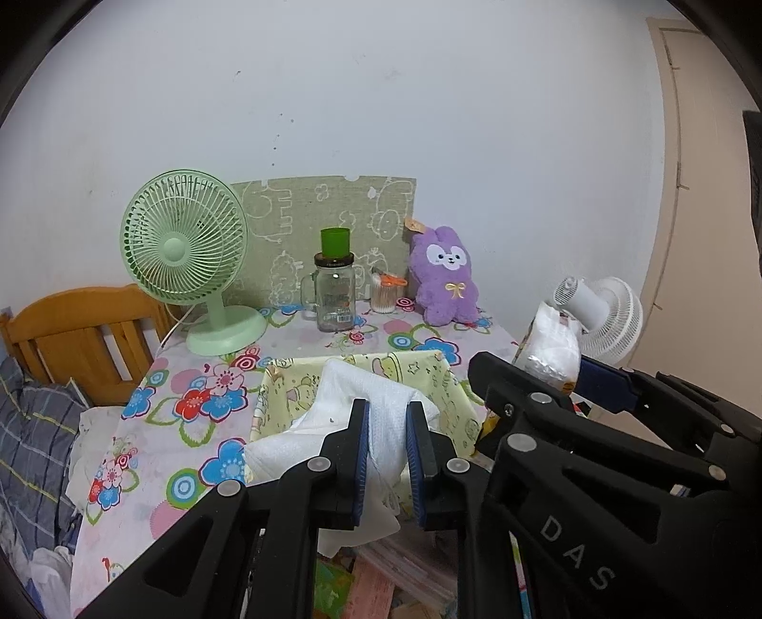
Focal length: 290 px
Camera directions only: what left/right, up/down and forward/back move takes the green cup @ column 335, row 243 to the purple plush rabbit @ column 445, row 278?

0.20 metres right, 0.04 metres down and 0.09 metres forward

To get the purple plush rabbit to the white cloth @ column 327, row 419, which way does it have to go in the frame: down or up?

down

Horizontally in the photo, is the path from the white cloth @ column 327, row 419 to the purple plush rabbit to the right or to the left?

right

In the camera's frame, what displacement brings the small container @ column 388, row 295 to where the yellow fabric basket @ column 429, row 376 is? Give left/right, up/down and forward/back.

0.04 metres right, 0.13 metres down and 0.27 metres back

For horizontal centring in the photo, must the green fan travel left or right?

right

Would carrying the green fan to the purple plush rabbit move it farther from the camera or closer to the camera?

farther

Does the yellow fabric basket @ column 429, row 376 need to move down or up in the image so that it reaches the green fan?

up

